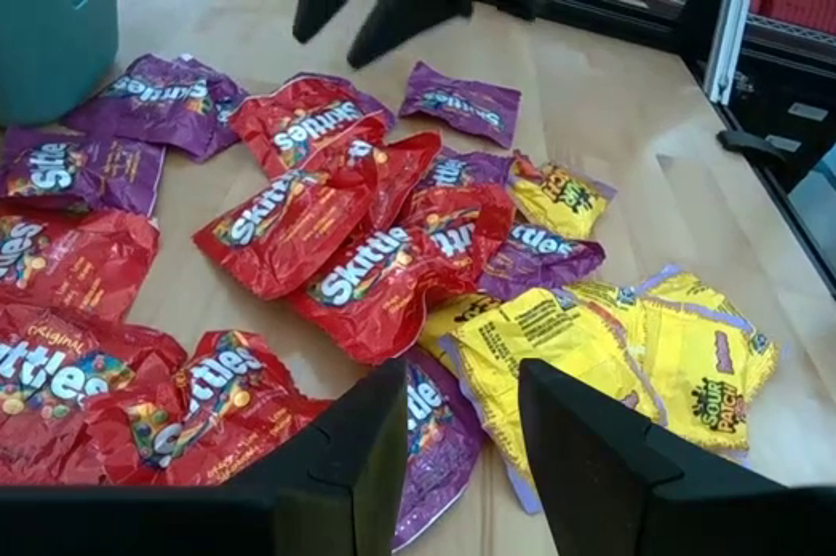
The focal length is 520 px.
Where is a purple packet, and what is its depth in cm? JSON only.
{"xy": [475, 104], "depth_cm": 37.7}
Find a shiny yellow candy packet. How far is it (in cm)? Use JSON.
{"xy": [560, 198], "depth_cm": 30.4}
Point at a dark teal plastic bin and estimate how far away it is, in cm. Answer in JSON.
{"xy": [27, 50], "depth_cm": 24.2}
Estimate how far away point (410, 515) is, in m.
0.171
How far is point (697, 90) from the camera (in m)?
0.532
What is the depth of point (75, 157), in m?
0.249
